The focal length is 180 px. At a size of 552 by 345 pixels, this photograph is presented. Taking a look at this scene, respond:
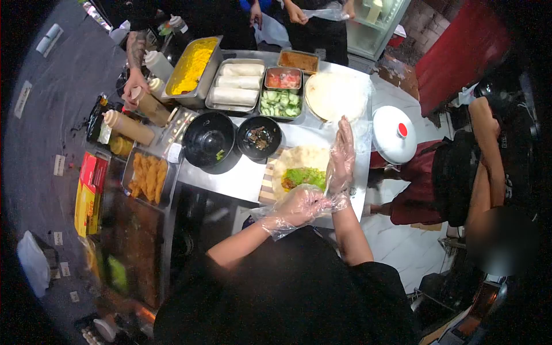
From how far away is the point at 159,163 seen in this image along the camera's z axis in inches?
21.95

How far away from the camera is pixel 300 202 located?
0.33m

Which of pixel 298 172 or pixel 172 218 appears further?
pixel 172 218

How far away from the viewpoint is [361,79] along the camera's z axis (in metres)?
0.62

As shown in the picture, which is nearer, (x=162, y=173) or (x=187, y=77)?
(x=162, y=173)

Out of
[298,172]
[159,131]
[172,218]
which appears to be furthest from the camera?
[159,131]

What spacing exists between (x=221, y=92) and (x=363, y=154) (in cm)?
57.3

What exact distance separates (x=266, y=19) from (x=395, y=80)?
5.507ft

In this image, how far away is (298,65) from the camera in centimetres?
63.7

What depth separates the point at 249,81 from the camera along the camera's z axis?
605 millimetres

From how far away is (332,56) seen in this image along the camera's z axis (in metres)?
0.90

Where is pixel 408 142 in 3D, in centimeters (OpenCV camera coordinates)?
(59.3, -9.8, 60.1)

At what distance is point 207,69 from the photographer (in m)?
0.54

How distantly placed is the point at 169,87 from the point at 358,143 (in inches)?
29.36

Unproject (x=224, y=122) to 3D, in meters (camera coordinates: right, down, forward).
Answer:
(-0.172, -0.153, 0.603)

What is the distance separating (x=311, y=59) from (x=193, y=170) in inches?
25.91

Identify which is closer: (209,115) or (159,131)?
(209,115)

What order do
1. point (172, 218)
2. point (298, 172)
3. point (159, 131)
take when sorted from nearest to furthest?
point (298, 172) < point (172, 218) < point (159, 131)

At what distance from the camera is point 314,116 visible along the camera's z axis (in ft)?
2.02

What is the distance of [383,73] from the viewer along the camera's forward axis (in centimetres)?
154.1

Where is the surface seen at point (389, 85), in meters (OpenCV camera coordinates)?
(1.326, -0.906, 1.532)

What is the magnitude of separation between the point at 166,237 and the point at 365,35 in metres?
1.99

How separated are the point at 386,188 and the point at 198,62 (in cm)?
158.7
